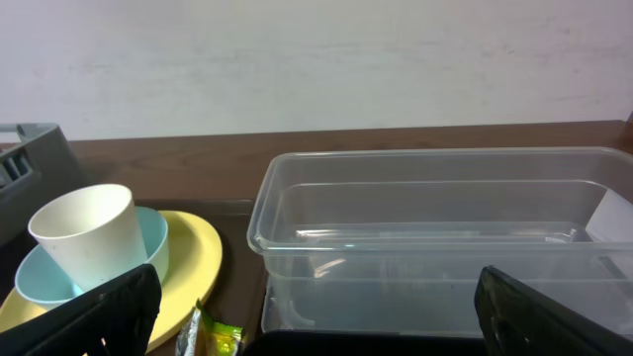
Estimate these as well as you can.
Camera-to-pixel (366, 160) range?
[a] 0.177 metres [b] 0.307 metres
[b] 0.307 metres
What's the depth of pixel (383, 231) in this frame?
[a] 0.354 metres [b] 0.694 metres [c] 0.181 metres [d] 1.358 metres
[a] 0.354 metres
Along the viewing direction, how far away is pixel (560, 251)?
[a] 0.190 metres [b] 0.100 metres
[a] 0.190 metres
